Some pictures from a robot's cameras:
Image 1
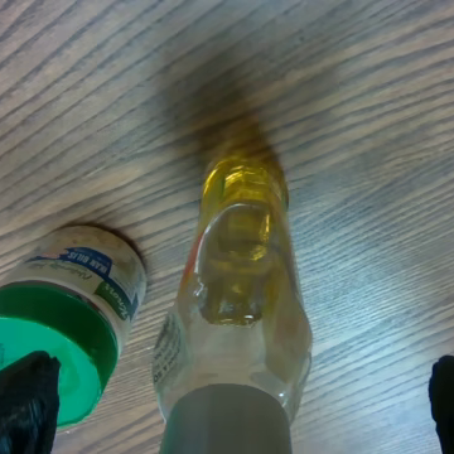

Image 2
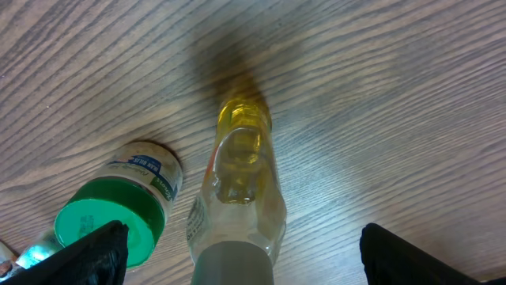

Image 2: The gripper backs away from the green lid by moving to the right.
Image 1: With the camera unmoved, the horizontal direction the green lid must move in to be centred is right.
